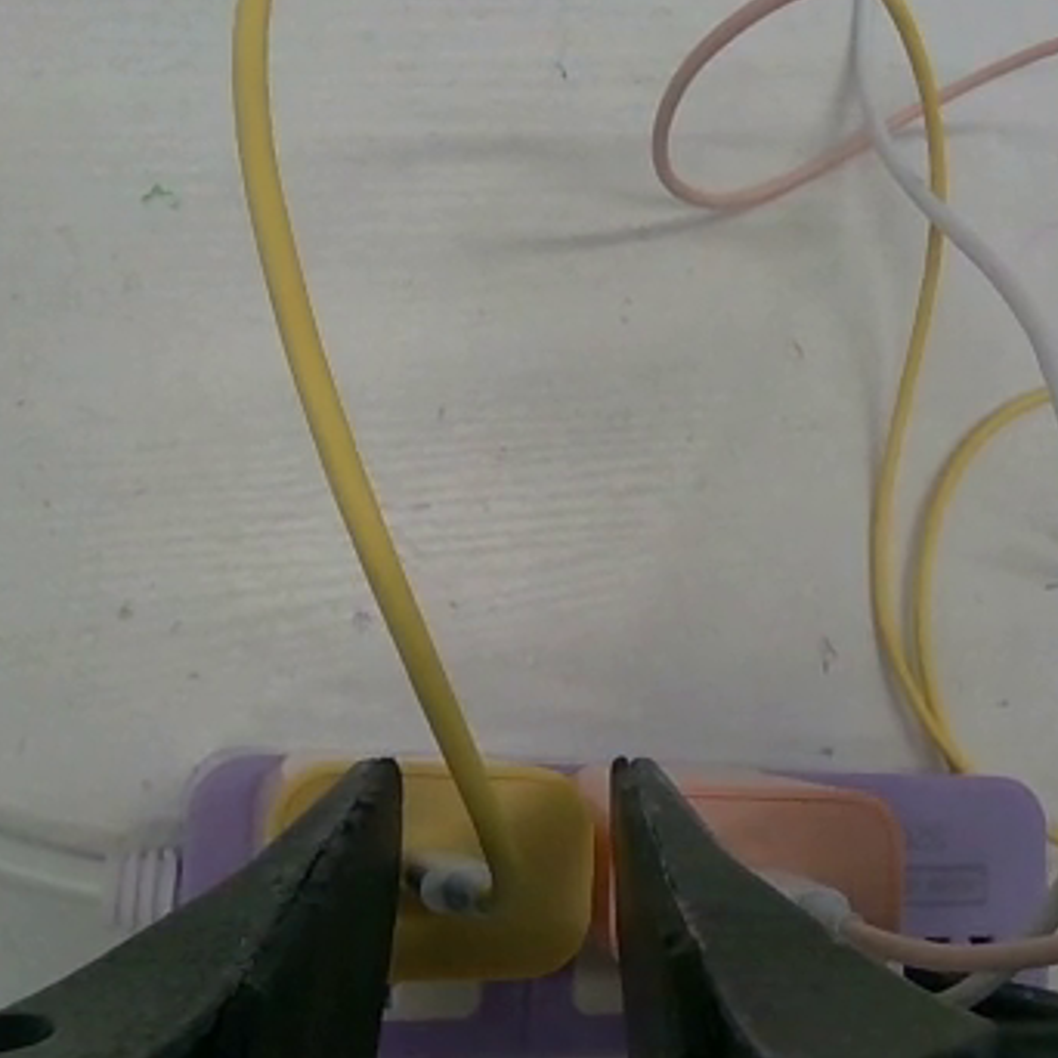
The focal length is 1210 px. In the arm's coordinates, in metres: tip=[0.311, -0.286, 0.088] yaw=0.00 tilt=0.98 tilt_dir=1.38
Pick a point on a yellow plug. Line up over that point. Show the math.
Yellow plug: pixel (530, 870)
Going straight down, the gripper lands at: (493, 781)
Error right in the picture: about 0.005 m
Error up in the picture: about -0.011 m
Picture right, in the arm's axes = (cos(yaw), sin(yaw)) = (cos(0.00), sin(0.00)) = (1.000, 0.000)
Picture up, in the arm's axes = (-sin(yaw), cos(yaw)) = (0.000, 1.000)
Move = error right * picture right + error up * picture up = 0.005 * (1.000, 0.000) + (-0.011) * (0.000, 1.000) = (0.005, -0.011) m
Target = tip + move = (0.311, -0.286) + (0.005, -0.011) = (0.316, -0.297) m
Distance to move = sqrt(0.005^2 + (-0.011)^2) = 0.012 m
Lined up before moving (within 0.02 m)? 0.012 < 0.02, so yes
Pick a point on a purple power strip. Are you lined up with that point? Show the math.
Purple power strip: pixel (963, 830)
Going straight down, the gripper lands at: (493, 781)
Error right in the picture: about 0.100 m
Error up in the picture: about -0.012 m
Picture right, in the arm's axes = (cos(yaw), sin(yaw)) = (cos(0.00), sin(0.00)) = (1.000, 0.000)
Picture up, in the arm's axes = (-sin(yaw), cos(yaw)) = (0.000, 1.000)
Move = error right * picture right + error up * picture up = 0.100 * (1.000, 0.000) + (-0.012) * (0.000, 1.000) = (0.100, -0.012) m
Target = tip + move = (0.311, -0.286) + (0.100, -0.012) = (0.411, -0.298) m
Distance to move = sqrt(0.100^2 + (-0.012)^2) = 0.101 m
Lined up (within 0.02 m)? 0.101 >= 0.02, so no
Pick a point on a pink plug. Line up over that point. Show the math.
Pink plug: pixel (756, 830)
Going straight down, the gripper lands at: (493, 781)
Error right in the picture: about 0.036 m
Error up in the picture: about -0.007 m
Picture right, in the arm's axes = (cos(yaw), sin(yaw)) = (cos(0.00), sin(0.00)) = (1.000, 0.000)
Picture up, in the arm's axes = (-sin(yaw), cos(yaw)) = (0.000, 1.000)
Move = error right * picture right + error up * picture up = 0.036 * (1.000, 0.000) + (-0.007) * (0.000, 1.000) = (0.036, -0.007) m
Target = tip + move = (0.311, -0.286) + (0.036, -0.007) = (0.347, -0.293) m
Distance to move = sqrt(0.036^2 + (-0.007)^2) = 0.037 m
Lined up before moving (within 0.02 m)? 0.037 >= 0.02, so no
